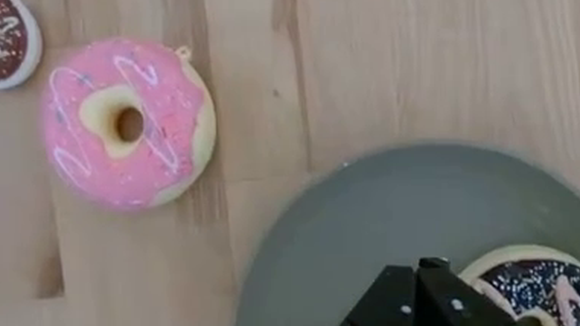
Is the width of the pink donut shorter than 6 cm? Write 1 for yes and 0 for no.
Answer: 0
Horizontal position check: is the pink donut right or left of the grey plate at (442,200) in the image?
Answer: left
As the frame is displayed, does the pink donut sit down or up from the grey plate at (442,200)?
Answer: up
